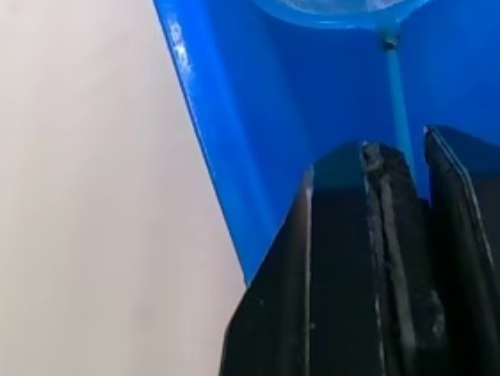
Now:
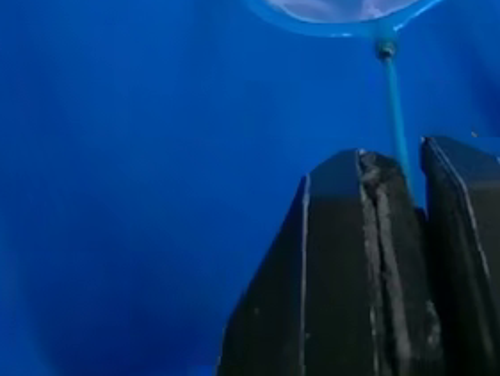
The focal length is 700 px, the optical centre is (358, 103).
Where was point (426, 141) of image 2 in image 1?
on the gripper
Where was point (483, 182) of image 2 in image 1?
on the gripper
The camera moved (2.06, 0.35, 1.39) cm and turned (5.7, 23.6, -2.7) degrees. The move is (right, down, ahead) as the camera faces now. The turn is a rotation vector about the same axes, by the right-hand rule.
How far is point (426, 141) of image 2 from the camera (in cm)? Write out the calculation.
In image 1: it moves with the camera, so can't triangulate
Depth: about 8.8 cm
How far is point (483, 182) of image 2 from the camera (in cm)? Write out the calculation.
In image 1: it moves with the camera, so can't triangulate
Depth: about 7.4 cm
